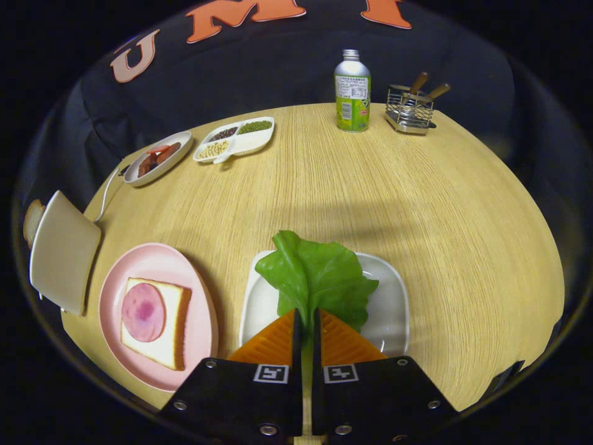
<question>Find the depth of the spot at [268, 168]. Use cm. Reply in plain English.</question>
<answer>Judging by eye, the spot at [268, 168] is 29.6 centimetres from the camera.</answer>
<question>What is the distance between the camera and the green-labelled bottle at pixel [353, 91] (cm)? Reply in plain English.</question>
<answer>The camera is separated from the green-labelled bottle at pixel [353, 91] by 24.8 centimetres.</answer>
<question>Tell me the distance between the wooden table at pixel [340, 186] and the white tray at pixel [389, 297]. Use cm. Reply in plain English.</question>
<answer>The distance separating the wooden table at pixel [340, 186] and the white tray at pixel [389, 297] is roughly 16.3 centimetres.</answer>
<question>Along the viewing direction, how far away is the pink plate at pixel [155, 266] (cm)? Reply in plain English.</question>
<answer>The estimated depth of the pink plate at pixel [155, 266] from the camera is 20.4 centimetres.</answer>
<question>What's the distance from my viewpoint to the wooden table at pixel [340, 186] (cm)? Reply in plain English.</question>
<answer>In this image, the depth of the wooden table at pixel [340, 186] is roughly 25.0 centimetres.</answer>
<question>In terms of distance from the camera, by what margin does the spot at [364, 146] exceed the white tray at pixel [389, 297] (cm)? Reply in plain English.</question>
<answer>In this image, the spot at [364, 146] is behind the white tray at pixel [389, 297] by roughly 14.8 centimetres.</answer>
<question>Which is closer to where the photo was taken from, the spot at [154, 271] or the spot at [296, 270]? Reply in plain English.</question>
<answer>When the spot at [154, 271] and the spot at [296, 270] are compared by distance to the camera, the closer is the spot at [296, 270].</answer>
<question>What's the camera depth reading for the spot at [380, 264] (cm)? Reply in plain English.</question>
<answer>The scene depth at the spot at [380, 264] is 16.4 centimetres.</answer>
